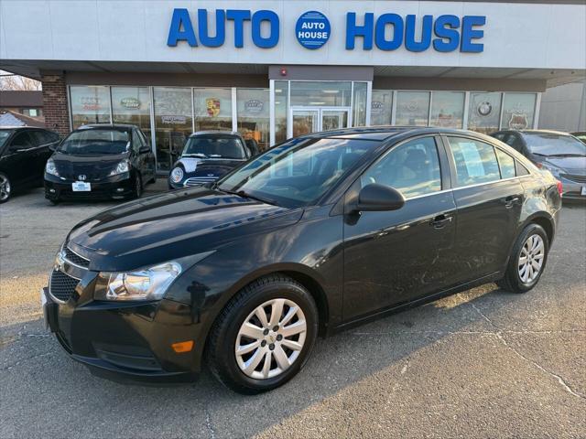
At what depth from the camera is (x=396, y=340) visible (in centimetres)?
335

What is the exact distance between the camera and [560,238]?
6.56 metres

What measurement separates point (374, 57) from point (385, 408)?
1146cm

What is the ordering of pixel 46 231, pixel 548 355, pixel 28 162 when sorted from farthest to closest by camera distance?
pixel 28 162 > pixel 46 231 > pixel 548 355

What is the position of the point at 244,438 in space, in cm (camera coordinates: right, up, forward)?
(-26, -117, 231)

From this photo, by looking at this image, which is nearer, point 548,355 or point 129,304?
point 129,304

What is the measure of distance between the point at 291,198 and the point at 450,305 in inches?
78.9

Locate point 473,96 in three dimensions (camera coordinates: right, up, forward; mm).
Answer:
(6275, 4273, 15086)

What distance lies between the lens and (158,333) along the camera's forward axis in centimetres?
230

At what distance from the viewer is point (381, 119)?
15.2 metres

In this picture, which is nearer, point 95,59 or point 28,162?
point 28,162

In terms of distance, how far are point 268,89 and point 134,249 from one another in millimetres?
12720

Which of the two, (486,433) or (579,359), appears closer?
(486,433)

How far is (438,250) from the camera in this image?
10.9 ft

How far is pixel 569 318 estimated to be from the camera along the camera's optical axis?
3771mm

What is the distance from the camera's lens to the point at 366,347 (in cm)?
326

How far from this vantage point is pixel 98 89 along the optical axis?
14141mm

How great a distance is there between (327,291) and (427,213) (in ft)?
3.38

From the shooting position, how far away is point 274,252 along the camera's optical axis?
2537mm

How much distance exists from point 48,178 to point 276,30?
23.1 ft

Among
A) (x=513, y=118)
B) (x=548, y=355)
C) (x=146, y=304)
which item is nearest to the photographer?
(x=146, y=304)

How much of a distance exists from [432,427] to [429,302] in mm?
1197

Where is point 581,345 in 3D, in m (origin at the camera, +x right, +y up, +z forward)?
(2.21, -0.96, 3.33)
